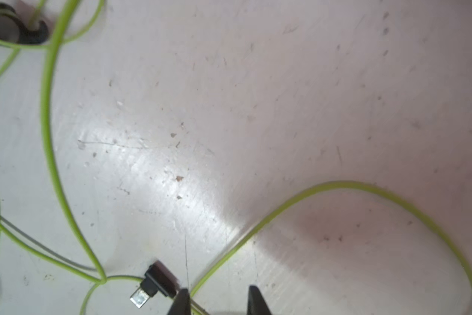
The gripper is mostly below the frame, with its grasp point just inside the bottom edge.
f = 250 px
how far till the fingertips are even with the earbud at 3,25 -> 61 millimetres more.
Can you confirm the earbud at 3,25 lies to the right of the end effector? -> Nope
